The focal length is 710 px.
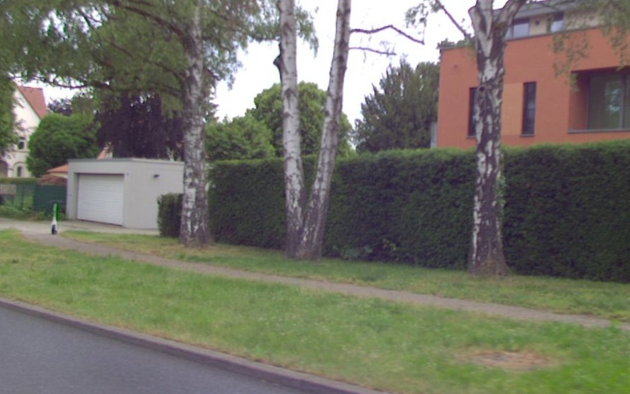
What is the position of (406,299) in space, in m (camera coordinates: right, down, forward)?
(1.33, 1.43, 10.09)

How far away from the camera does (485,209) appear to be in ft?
48.9

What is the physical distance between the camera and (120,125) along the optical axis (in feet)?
203

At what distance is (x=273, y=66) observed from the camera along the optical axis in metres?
15.9

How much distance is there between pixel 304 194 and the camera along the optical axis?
53.4 ft

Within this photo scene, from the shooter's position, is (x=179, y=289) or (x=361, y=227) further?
(x=361, y=227)

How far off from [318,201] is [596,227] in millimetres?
8093

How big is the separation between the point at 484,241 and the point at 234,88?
1169 cm

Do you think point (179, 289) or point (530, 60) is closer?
point (179, 289)

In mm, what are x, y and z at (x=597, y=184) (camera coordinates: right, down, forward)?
(5333, -233, 13082)

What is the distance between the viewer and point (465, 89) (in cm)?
3152

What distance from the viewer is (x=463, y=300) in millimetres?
10119

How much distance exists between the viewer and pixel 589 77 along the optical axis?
28455mm

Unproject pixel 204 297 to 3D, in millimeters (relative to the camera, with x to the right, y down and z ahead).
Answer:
(-1537, 1373, 10061)

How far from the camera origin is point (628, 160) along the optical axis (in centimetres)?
1266

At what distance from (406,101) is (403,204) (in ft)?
161

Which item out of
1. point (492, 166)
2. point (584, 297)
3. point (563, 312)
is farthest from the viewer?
point (492, 166)

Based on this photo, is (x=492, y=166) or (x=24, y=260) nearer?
(x=492, y=166)

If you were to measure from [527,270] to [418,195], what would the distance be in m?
3.27

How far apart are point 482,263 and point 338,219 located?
185 inches

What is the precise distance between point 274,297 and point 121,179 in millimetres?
25685

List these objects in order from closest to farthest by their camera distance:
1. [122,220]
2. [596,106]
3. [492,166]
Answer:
[492,166] → [596,106] → [122,220]

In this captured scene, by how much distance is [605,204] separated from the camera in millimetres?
12914
